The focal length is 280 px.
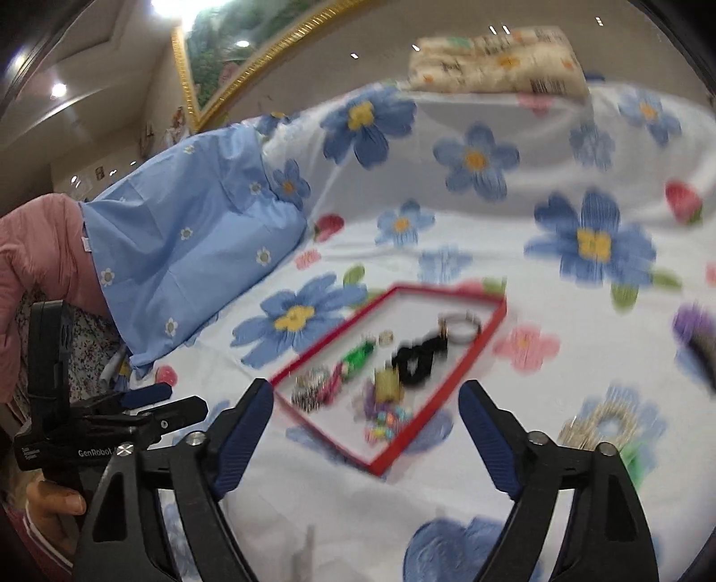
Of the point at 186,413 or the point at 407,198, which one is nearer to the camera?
the point at 186,413

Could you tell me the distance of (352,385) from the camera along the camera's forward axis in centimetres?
33.9

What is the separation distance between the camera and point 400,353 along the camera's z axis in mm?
332

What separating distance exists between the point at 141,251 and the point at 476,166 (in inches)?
34.62

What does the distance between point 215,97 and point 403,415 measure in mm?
1688

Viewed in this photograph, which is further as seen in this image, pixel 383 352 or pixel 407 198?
pixel 407 198

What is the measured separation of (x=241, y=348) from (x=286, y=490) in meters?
0.348

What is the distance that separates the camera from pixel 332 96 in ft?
2.473

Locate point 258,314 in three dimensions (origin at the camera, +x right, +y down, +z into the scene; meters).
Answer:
(-0.232, 0.015, 0.578)

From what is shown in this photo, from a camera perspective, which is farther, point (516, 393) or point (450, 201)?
point (450, 201)

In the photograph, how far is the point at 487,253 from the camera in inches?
18.50

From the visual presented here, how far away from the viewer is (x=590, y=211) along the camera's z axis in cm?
38.6

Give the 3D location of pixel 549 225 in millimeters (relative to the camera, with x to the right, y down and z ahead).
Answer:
(369, -162, 441)

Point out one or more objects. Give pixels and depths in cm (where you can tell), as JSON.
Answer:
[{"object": "folded patterned cloth", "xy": [496, 58]}, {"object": "watch", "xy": [461, 327], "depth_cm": 36.7}, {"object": "light blue pillow", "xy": [192, 250], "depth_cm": 67.5}, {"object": "pearl bracelet", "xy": [604, 423]}, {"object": "red-rimmed tray", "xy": [487, 329], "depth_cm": 31.4}, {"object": "black scrunchie", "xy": [418, 360], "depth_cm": 31.8}]

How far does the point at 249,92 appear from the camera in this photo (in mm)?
913

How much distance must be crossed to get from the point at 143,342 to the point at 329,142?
0.723 m

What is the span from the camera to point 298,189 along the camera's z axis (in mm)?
774

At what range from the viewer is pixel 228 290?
2.141ft
